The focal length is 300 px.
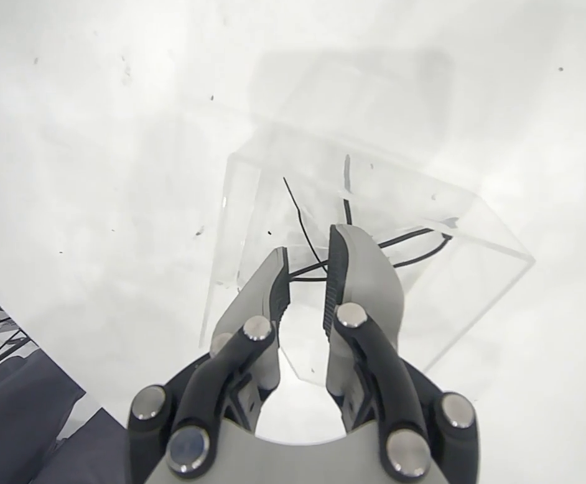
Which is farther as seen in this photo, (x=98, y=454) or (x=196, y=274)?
(x=98, y=454)

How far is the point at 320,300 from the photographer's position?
158 millimetres

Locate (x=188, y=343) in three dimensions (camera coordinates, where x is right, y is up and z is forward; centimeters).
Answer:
(-6.9, -6.9, 19.9)

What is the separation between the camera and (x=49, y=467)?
21.99 inches

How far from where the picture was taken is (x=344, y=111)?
10.8cm

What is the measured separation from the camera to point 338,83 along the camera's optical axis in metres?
0.103

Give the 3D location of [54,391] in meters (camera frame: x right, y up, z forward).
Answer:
(-0.562, -0.353, 0.658)

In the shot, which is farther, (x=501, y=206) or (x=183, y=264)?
(x=183, y=264)

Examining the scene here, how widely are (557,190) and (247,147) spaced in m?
0.121

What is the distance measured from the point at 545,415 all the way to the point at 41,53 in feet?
1.102

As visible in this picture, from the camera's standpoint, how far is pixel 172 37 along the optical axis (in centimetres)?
10.3

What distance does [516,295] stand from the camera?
0.455 ft

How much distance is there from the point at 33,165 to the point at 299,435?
0.265 m

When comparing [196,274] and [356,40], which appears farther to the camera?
[196,274]

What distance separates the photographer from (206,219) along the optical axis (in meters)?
0.142

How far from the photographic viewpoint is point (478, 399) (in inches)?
7.28

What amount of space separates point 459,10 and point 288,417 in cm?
25.9
